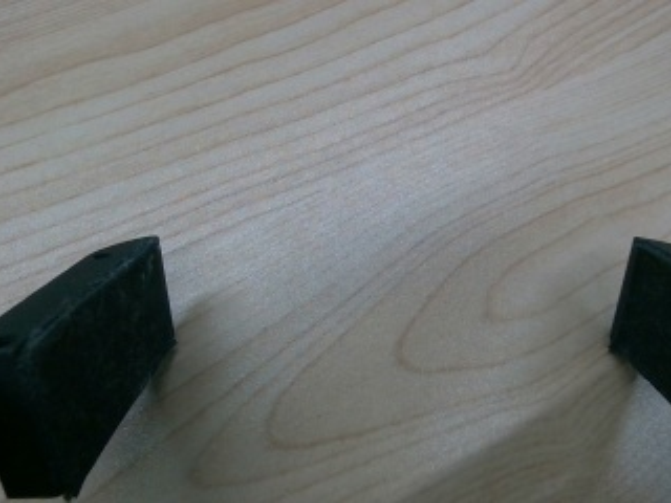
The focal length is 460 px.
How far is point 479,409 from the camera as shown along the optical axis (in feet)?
0.293

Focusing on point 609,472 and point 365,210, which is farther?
point 365,210

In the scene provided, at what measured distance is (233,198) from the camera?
0.111 metres

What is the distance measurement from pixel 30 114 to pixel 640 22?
6.90 inches

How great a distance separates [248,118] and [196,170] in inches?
0.79

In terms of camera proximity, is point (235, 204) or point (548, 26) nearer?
point (235, 204)

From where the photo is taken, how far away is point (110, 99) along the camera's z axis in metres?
0.125

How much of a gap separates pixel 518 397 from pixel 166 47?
13.0cm

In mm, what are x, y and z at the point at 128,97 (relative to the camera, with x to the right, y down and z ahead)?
(-56, -42, 125)

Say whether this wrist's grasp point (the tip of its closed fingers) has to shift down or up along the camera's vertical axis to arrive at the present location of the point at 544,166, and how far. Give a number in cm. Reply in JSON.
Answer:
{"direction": "up", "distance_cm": 2.3}

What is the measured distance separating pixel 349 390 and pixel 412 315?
2.1 centimetres

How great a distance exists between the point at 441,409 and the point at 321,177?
0.197 feet

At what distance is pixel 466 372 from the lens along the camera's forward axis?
0.093 meters

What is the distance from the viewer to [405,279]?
10.1 cm

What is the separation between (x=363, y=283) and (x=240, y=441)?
4.1 cm

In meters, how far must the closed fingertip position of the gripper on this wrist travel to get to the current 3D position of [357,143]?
0.031

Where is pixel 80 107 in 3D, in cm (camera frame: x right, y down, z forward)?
(-6.8, -3.8, 12.4)

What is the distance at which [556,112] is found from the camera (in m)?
0.119

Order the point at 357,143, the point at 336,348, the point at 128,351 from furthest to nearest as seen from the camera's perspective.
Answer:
the point at 357,143
the point at 336,348
the point at 128,351

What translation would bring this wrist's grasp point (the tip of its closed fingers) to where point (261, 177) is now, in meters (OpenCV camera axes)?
(-0.033, -0.020, 0.002)

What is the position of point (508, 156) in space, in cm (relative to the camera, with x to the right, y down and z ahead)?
(4.4, -2.4, 11.3)

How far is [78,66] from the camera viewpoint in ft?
0.426

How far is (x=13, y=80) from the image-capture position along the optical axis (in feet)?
0.421

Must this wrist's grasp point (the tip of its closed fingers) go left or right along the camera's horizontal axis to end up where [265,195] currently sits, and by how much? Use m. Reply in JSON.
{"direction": "left", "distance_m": 0.031}

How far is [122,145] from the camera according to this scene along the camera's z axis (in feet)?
0.388

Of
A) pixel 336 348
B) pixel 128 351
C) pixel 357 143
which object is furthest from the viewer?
pixel 357 143
